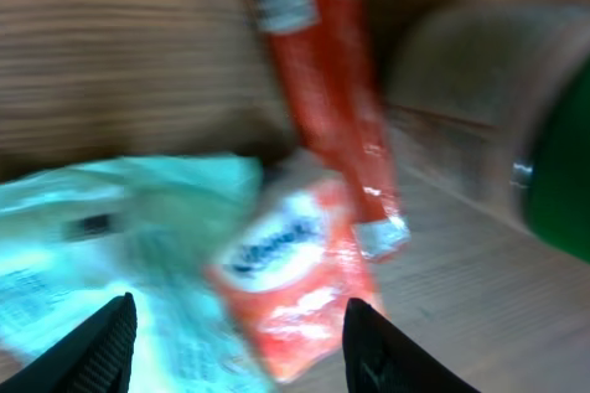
[request] What move do the gripper fingers need, in their own frame, to reach the green-lidded jar at (513, 81)? Report lengths in centimetres.
[reply] Right 7 cm, up 5 cm, forward 3 cm.
[request] Checking alignment with the packet at (288, 270): does the arm go left or right?
[reply] Right.
[request] Give the along-axis distance from the fingertip plane to the packet at (288, 270). Report lengths in centimetres.
[reply] About 3 cm.
